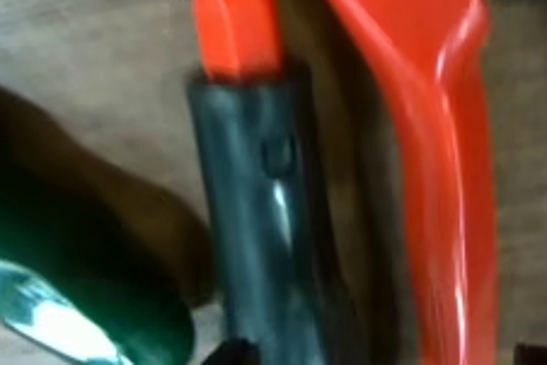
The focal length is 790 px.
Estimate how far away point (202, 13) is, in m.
0.106
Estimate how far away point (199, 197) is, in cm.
12.8
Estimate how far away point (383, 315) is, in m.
0.134
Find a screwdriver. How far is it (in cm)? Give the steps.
Pixel: (250, 93)
Endpoints: (189, 100), (307, 76)
Size in the image = sqrt((307 - 189)^2 + (100 - 76)^2) = 120 px
Actual size ≈ 1.7 cm
Distance = focal length * actual size / size in the image = 790 * 1.7 / 120 = 11.2 cm
